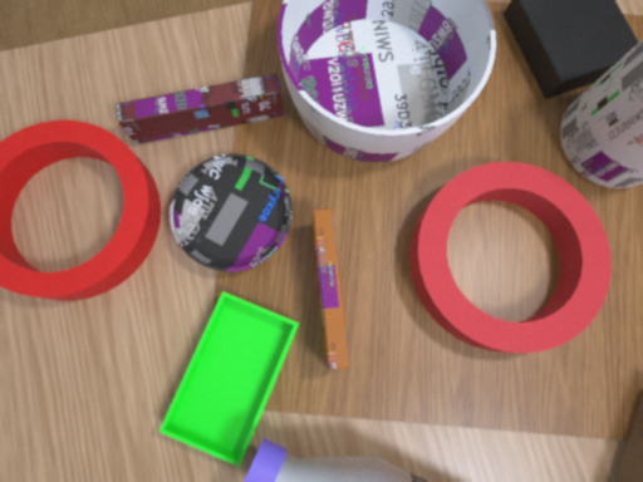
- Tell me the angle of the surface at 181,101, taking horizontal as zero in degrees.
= 0
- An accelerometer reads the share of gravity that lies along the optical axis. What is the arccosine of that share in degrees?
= 12
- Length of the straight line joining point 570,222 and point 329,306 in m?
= 0.15
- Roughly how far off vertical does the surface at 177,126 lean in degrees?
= 0
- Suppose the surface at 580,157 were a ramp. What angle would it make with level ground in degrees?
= 90
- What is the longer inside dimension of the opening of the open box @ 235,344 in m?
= 0.08
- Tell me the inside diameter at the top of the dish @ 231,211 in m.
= 0.07
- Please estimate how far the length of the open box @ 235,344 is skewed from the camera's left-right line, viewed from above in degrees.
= 68
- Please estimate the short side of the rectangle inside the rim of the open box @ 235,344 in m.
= 0.04
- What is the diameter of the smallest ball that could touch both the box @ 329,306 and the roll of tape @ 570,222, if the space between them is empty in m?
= 0.04
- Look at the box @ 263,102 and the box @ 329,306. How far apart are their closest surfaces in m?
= 0.07
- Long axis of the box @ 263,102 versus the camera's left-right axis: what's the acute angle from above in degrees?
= 13
